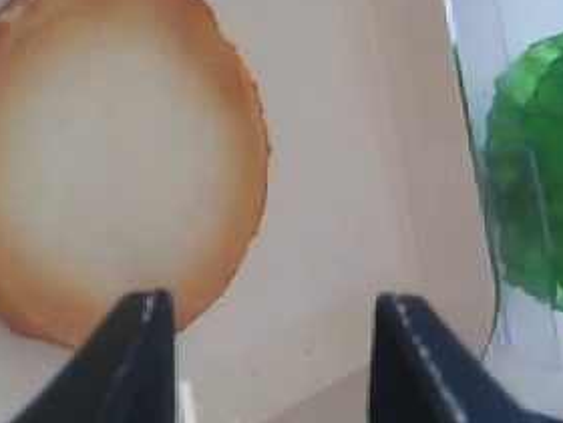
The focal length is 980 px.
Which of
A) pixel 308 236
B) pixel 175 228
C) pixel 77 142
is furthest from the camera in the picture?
pixel 308 236

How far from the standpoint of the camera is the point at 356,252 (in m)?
0.327

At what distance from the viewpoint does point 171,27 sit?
271mm

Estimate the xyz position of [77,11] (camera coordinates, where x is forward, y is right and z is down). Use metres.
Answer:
(0.251, -0.053, -0.052)

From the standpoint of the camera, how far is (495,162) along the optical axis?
338 mm

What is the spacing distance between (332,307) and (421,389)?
0.226m

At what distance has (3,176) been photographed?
0.802 ft

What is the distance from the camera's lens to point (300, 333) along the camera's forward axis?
1.028 feet

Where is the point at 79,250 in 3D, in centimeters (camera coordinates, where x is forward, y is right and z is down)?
(26.3, -5.3, 1.0)

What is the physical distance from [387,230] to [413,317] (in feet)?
0.739

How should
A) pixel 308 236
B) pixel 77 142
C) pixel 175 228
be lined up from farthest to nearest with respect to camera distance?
pixel 308 236, pixel 175 228, pixel 77 142

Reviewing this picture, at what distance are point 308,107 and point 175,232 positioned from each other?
0.203ft

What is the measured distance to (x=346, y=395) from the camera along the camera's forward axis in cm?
32.0

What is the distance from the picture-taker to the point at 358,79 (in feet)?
1.059

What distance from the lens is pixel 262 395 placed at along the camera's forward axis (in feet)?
1.000

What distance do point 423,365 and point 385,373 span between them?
14 millimetres

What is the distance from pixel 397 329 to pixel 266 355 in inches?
7.89

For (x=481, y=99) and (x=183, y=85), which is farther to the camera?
(x=481, y=99)

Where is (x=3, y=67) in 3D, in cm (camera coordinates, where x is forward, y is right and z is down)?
(24.2, -6.9, -3.6)

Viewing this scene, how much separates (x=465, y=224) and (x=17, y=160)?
153 millimetres

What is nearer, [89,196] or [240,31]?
[89,196]

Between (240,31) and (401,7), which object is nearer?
(240,31)

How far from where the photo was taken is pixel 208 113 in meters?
0.283
